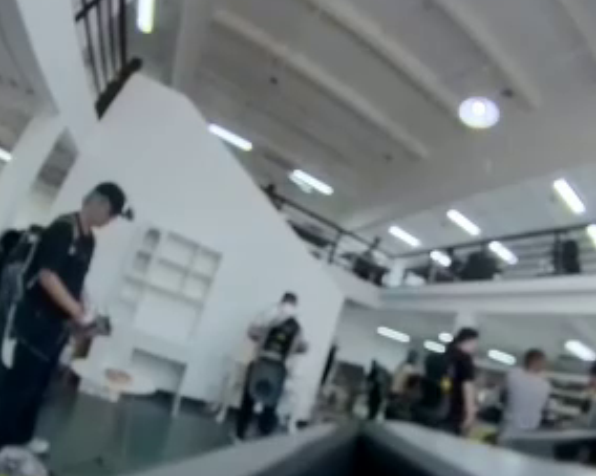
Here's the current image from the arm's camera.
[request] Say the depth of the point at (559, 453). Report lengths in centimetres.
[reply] 18.1 cm.
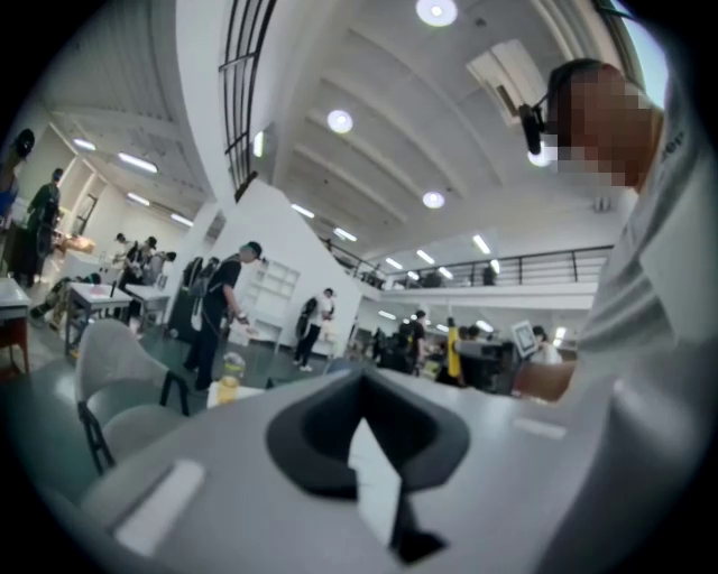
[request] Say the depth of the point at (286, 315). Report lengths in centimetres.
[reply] 366.9 cm.
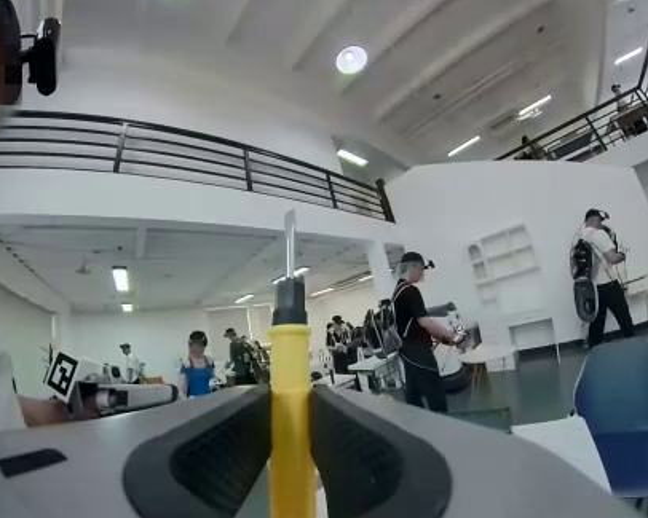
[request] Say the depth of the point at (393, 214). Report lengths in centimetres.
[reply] 470.7 cm.
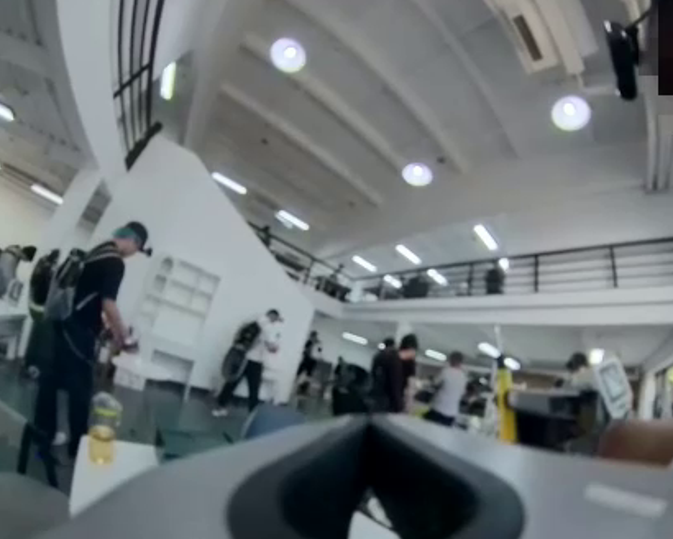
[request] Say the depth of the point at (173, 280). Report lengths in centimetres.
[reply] 335.4 cm.
